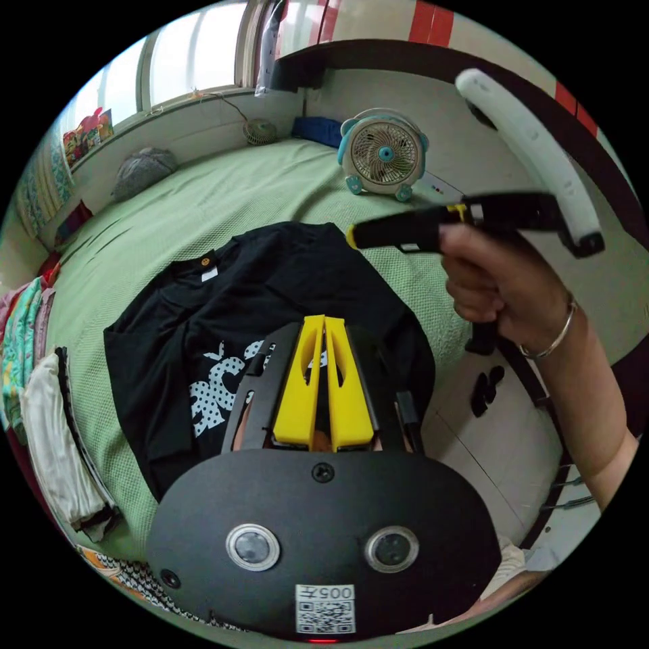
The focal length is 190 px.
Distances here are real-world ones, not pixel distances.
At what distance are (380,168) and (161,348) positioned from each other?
0.885m

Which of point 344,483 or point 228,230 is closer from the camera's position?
point 344,483

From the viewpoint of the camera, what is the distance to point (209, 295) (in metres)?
0.357

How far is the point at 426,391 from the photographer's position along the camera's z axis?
13.78 inches

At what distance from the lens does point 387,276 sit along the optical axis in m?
0.433

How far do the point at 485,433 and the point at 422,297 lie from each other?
3.939ft

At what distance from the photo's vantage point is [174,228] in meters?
0.443

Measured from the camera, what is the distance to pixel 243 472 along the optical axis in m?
0.045

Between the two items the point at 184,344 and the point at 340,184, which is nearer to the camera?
the point at 184,344

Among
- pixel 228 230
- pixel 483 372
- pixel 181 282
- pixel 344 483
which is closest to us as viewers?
pixel 344 483

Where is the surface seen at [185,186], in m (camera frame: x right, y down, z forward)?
(-0.713, -0.727, 0.618)

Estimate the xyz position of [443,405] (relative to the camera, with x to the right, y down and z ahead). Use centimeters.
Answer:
(70.6, 44.9, 97.7)

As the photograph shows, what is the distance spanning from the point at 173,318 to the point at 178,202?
632 millimetres

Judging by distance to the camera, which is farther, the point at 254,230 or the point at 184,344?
the point at 254,230

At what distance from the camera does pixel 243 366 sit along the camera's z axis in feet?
1.011

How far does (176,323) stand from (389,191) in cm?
81.7

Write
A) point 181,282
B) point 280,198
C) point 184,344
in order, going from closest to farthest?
point 184,344
point 181,282
point 280,198

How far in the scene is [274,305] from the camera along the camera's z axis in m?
0.359

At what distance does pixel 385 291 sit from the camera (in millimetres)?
399

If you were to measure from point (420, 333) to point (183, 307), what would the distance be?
1.663ft

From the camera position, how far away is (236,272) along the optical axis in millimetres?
362

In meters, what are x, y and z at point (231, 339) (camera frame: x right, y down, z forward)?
(-0.175, 0.014, 0.320)

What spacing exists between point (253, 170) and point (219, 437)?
106.9 cm
